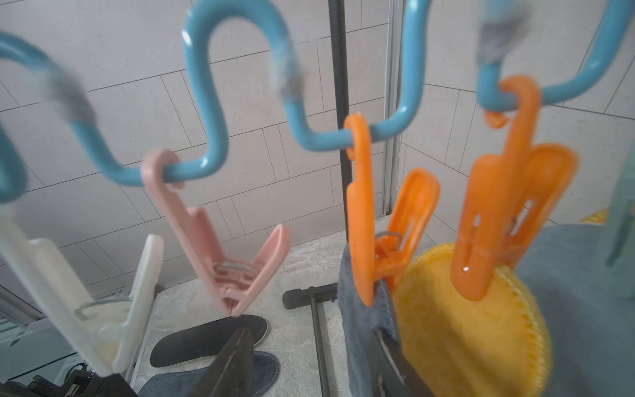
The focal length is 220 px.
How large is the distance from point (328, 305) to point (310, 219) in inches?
10.54

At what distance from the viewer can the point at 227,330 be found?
47.8cm

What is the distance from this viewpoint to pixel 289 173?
1.972 ft

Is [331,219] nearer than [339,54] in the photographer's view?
No

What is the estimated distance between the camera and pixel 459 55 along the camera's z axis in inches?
14.66

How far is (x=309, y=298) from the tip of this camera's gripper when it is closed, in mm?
422

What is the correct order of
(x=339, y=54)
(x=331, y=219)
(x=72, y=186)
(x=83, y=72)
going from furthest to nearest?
(x=331, y=219) > (x=72, y=186) > (x=83, y=72) > (x=339, y=54)

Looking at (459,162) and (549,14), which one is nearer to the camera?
(549,14)

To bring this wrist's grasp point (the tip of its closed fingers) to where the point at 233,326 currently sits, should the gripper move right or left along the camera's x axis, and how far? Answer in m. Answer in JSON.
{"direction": "left", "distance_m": 0.162}

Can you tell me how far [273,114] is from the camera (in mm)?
520

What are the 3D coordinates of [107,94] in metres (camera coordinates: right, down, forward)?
(-0.385, -0.208, 0.426)

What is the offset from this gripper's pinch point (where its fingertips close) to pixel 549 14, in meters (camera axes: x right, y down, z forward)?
(0.282, -0.264, 0.165)

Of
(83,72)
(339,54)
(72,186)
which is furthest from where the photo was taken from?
(72,186)

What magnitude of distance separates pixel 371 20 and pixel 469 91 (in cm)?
25.0

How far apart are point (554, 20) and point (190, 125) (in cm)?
59.1

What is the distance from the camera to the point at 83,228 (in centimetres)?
53.3

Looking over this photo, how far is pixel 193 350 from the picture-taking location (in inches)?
18.03

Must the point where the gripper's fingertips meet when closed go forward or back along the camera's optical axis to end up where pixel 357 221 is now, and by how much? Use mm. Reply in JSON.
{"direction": "back", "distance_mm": 21}

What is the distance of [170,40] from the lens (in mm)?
411

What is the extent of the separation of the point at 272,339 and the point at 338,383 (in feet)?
0.48

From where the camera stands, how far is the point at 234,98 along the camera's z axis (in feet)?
1.59

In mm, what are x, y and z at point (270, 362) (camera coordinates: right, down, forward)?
(-69, 266, 416)

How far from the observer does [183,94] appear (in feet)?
1.50

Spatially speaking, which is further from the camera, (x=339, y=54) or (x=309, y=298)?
(x=309, y=298)

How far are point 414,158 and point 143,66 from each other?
0.60 meters

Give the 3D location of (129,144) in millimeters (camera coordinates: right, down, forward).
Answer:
(-381, -132, 476)

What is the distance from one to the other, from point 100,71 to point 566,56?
696 millimetres
